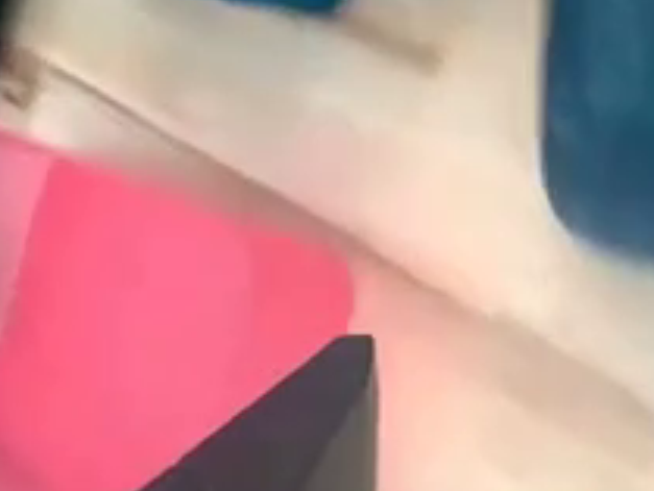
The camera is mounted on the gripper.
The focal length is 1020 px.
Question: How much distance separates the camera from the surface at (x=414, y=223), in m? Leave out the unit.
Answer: 0.381

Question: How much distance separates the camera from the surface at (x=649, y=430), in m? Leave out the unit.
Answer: 0.307

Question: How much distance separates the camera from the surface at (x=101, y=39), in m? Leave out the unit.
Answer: 0.541

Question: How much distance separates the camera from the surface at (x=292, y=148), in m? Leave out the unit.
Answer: 0.432

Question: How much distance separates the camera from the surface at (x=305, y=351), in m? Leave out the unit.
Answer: 0.399

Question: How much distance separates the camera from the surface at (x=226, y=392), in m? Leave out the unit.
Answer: 0.440

